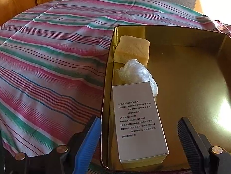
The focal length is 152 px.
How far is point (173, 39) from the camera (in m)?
0.342
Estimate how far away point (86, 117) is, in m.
0.218
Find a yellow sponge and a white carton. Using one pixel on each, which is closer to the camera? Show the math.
Yellow sponge: pixel (133, 51), depth ≈ 27.8 cm
White carton: pixel (139, 121), depth ≈ 16.0 cm
Comparison: 16.0 < 27.8
Answer: white carton
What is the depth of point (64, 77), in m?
0.269
